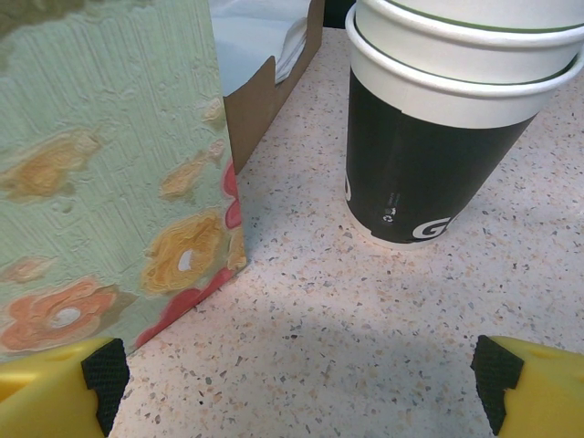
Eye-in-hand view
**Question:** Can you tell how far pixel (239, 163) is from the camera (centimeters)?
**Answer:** Close to 23.8 cm.

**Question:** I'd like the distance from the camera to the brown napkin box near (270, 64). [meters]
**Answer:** About 0.234 m from the camera.

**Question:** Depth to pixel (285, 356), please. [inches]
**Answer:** It's roughly 6.5 in from the lens.

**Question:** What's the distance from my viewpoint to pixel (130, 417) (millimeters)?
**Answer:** Estimated at 148 mm.

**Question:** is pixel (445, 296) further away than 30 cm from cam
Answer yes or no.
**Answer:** No.

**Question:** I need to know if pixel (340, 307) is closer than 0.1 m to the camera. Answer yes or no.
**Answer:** No.

